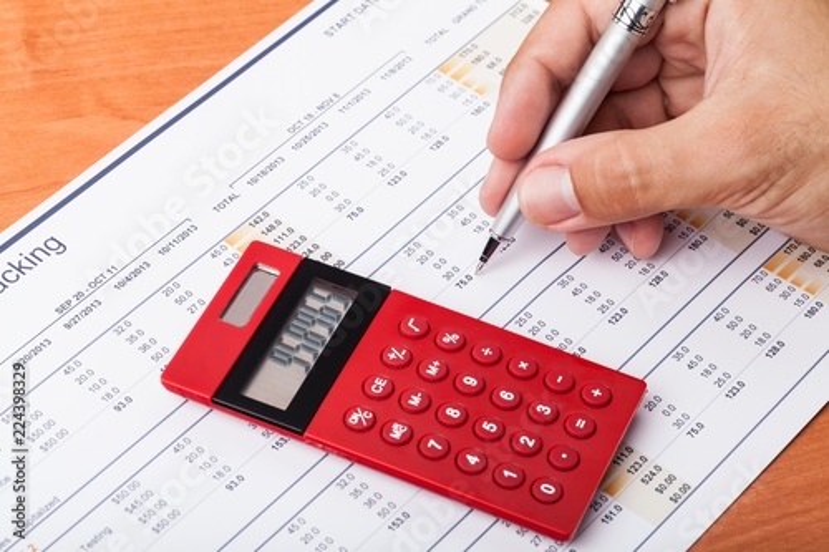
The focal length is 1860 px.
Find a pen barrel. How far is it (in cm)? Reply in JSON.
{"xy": [589, 87], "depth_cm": 49.5}
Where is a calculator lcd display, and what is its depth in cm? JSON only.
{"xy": [299, 343], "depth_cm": 46.9}
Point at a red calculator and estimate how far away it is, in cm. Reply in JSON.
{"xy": [407, 388], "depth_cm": 45.9}
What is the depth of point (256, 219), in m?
0.505
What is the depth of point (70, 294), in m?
0.488
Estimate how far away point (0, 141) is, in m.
0.524
